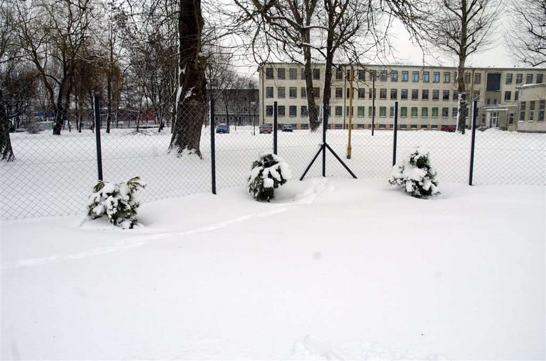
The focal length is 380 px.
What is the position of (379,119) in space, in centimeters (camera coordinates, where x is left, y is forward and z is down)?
(-1866, 6638, -1067)

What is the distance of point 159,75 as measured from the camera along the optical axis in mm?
18406

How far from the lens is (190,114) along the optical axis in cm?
991

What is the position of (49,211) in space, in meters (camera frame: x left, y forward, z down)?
(3.43, 5.79, 0.47)

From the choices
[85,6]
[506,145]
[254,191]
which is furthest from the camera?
[506,145]

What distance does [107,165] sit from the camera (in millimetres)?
9203

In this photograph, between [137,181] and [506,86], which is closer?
[137,181]

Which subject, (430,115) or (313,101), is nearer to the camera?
(313,101)

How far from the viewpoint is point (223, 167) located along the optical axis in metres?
9.27

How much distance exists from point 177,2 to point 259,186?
5725mm

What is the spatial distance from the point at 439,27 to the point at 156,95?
3584cm

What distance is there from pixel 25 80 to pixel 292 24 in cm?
3039

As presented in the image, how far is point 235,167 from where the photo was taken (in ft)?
30.8

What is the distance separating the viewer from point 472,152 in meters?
8.04

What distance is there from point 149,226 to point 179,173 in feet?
11.4

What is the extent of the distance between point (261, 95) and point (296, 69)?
744 centimetres

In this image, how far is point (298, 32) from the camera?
9.68m

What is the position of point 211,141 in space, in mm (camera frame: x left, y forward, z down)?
(1104, 6793, -707)

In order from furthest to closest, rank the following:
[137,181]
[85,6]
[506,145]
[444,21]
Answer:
[506,145]
[444,21]
[85,6]
[137,181]

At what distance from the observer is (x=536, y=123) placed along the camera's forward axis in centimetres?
3550

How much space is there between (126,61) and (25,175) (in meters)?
15.7

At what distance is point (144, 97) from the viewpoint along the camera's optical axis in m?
43.4

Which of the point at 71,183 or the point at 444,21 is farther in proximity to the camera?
the point at 444,21
